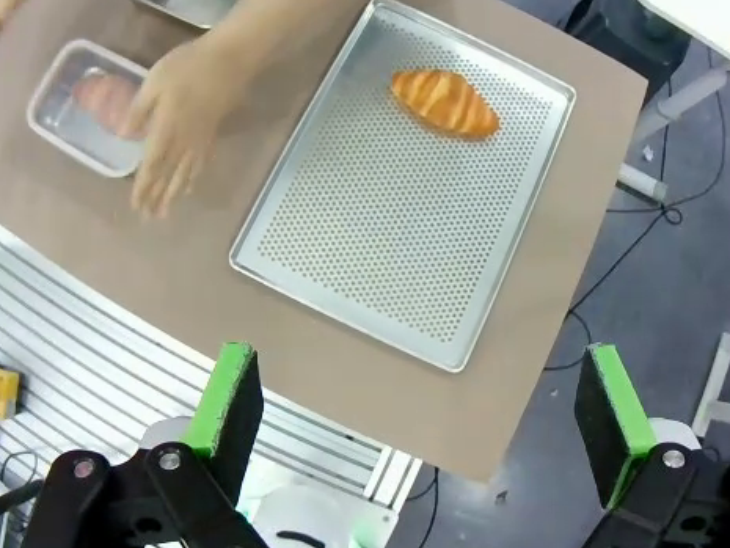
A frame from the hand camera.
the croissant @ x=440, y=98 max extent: 132 mm
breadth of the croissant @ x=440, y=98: 69 mm
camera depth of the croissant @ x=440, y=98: 676 mm
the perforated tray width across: 304 mm
